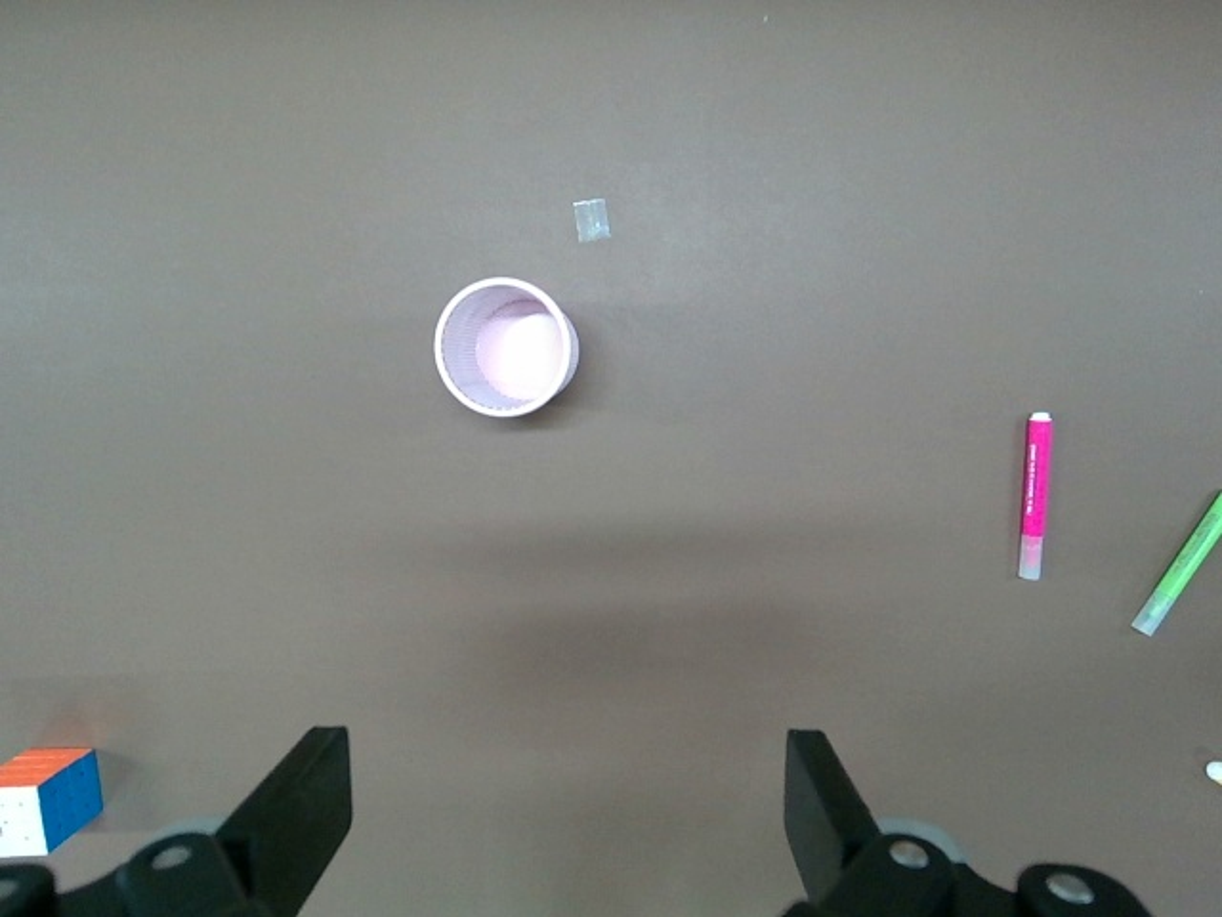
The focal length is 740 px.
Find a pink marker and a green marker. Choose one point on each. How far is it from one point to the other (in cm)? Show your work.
Pink marker: pixel (1037, 459), depth ≈ 57.0 cm
Green marker: pixel (1186, 568), depth ≈ 57.3 cm
Offset across the image ≈ 14.7 cm
Depth offset = 57.3 − 57.0 = 0.3 cm
Distance = √(offset across the image² + depth offset²) = √(14.7² + 0.3²) = 14.7 cm
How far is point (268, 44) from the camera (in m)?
0.55
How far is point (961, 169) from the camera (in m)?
0.55
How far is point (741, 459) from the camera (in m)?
0.58
